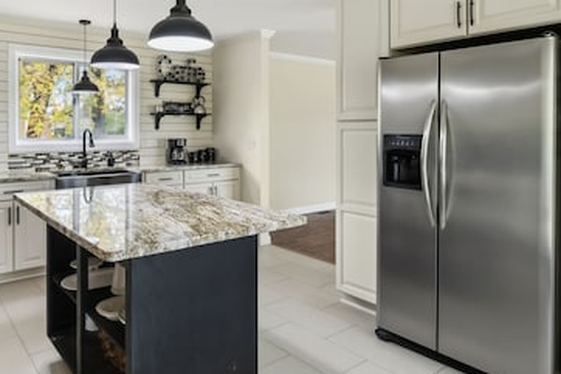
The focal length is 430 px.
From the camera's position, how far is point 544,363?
236 cm

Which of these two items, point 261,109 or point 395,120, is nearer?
point 395,120

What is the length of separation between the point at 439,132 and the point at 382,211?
2.04ft

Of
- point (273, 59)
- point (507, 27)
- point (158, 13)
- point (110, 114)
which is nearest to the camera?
point (507, 27)

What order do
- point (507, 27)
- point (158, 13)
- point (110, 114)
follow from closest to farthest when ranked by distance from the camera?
1. point (507, 27)
2. point (158, 13)
3. point (110, 114)

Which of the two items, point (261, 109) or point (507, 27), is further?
point (261, 109)

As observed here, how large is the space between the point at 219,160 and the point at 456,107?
3491 millimetres

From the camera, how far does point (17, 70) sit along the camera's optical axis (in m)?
3.87

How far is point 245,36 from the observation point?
4.87 meters

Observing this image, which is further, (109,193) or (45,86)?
(45,86)

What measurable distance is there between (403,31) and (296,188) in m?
4.19

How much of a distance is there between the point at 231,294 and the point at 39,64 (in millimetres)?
3455

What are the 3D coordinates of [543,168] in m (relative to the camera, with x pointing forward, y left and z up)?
(2.23, -1.22, 0.11)

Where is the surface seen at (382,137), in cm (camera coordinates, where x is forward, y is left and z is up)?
(279, -61, 32)

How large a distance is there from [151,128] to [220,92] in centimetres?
100

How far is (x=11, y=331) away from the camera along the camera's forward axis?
285 cm

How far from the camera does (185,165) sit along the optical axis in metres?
4.98

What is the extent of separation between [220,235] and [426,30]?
6.33ft

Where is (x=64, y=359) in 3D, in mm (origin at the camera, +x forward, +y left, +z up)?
(2480, 1241, -967)

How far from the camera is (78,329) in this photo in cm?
221

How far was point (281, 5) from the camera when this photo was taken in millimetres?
3773

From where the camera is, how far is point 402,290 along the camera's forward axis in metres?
2.84

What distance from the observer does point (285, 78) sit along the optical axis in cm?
654
